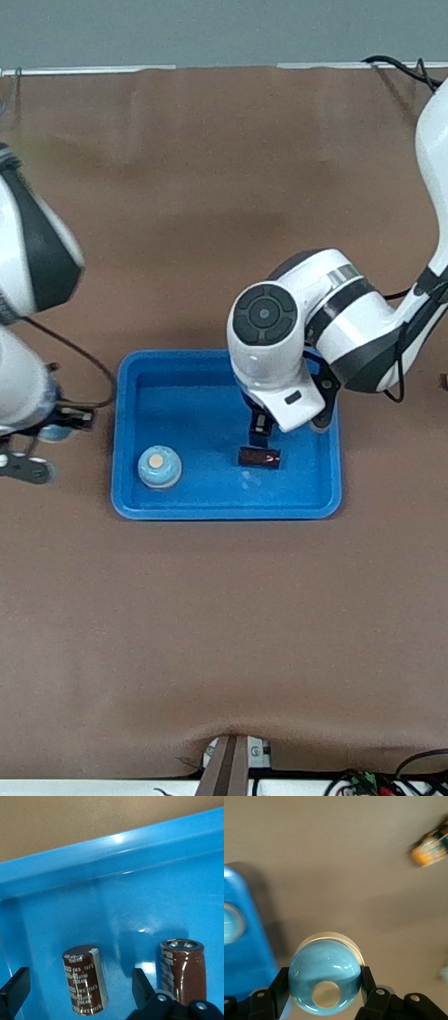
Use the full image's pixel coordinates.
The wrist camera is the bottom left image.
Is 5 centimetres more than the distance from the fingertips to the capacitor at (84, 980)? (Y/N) Y
